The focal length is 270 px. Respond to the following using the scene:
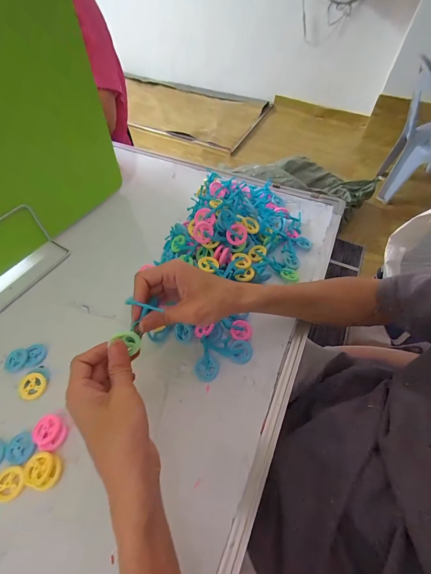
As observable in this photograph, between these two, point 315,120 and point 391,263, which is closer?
point 391,263

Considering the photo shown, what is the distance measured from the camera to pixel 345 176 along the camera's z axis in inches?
59.47

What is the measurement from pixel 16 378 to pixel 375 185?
1.377 meters

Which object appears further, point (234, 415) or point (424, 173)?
point (424, 173)

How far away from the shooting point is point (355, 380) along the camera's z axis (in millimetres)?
357

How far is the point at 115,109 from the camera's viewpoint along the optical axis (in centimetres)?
75.1

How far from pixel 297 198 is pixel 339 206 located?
0.269 ft

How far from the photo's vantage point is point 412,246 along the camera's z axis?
0.496m

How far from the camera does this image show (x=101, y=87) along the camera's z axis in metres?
0.697

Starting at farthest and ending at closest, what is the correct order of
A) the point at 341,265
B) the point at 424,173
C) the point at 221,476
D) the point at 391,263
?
the point at 424,173, the point at 341,265, the point at 391,263, the point at 221,476

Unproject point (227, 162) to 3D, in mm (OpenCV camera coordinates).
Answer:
(69, -704, 1516)

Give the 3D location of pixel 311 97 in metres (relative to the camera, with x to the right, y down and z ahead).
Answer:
(0.788, -1.558, 2.203)

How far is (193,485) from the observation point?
0.896 ft

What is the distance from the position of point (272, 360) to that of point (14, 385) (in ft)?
1.050

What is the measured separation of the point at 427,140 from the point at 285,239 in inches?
49.53

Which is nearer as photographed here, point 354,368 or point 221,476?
point 221,476

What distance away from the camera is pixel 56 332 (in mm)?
370

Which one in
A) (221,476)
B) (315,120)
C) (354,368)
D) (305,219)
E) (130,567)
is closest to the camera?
(130,567)

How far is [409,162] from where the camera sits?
120.0cm

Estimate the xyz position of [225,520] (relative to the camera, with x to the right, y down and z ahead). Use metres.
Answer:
(0.010, 0.224, 0.257)

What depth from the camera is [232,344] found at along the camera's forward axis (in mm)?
356

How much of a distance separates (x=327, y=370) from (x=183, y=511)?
0.785 ft

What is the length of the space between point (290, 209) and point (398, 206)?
1.140 meters
